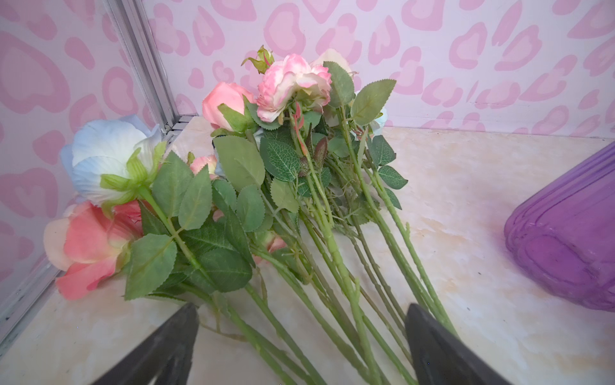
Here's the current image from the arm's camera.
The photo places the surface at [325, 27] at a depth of 355 millimetres.
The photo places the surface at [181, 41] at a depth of 375 millimetres.
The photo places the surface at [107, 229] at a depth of 181 millimetres.
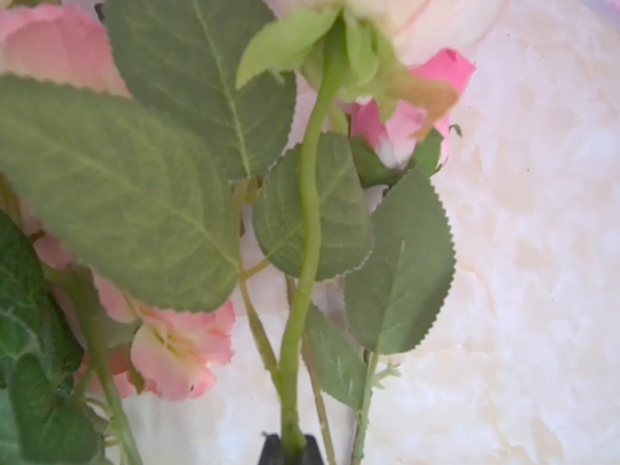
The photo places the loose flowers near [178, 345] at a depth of 104 millimetres.
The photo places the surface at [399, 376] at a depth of 166 millimetres.
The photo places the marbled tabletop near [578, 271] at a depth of 199 millimetres.
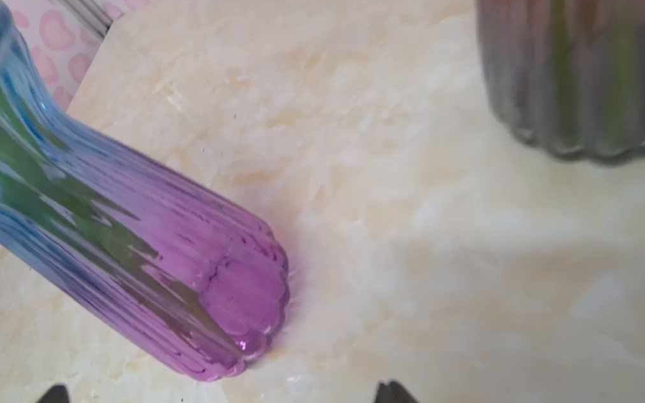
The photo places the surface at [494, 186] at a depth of 266 millimetres.
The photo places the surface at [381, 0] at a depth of 382 millimetres.
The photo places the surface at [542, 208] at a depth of 250 millimetres.
